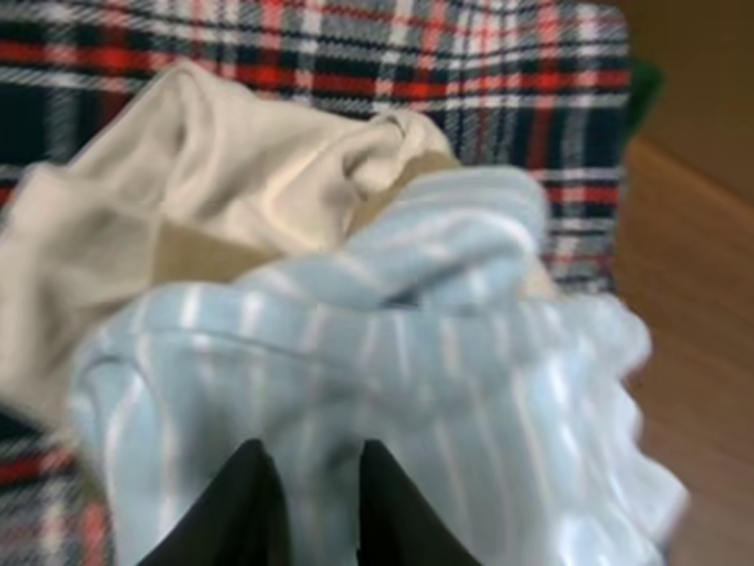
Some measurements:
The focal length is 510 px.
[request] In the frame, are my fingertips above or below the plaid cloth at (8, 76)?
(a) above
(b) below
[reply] (b)
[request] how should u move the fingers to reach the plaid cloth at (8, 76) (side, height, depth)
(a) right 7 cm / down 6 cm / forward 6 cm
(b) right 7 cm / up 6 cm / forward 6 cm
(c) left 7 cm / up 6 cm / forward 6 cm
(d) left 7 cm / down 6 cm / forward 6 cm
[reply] (c)
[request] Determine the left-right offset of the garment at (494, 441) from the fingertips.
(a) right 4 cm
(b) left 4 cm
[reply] (a)
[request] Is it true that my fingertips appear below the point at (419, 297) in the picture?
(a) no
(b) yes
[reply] (b)
